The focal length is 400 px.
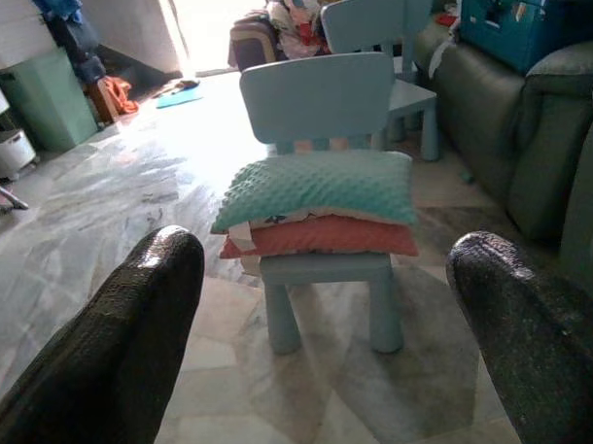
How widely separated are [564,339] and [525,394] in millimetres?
16

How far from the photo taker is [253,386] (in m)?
1.00

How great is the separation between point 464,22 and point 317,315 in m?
1.21

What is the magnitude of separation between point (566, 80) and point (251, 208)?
0.76m

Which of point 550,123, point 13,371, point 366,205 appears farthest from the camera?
point 13,371

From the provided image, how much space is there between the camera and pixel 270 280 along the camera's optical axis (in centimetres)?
91.0

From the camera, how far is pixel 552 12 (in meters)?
0.97

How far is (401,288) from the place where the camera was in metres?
1.18

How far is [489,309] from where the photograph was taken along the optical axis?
0.08 meters

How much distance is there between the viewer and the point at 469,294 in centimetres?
9.1

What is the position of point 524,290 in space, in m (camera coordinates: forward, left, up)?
(0.075, -0.043, -0.013)

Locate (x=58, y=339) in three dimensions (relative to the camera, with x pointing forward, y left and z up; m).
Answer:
(0.075, 0.045, -0.022)

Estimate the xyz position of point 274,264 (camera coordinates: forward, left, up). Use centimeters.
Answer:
(90.2, 4.9, -9.7)

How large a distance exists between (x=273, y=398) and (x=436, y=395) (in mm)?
383

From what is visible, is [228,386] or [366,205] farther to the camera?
[228,386]

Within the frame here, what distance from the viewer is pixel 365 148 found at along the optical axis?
39.53 inches

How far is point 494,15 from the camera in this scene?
1.23 m

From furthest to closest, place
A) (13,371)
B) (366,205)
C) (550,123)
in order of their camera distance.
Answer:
1. (13,371)
2. (550,123)
3. (366,205)

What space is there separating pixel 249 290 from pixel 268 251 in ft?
1.39

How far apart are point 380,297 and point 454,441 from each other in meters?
0.33

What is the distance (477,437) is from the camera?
82.4cm

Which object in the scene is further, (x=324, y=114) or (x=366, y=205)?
(x=324, y=114)
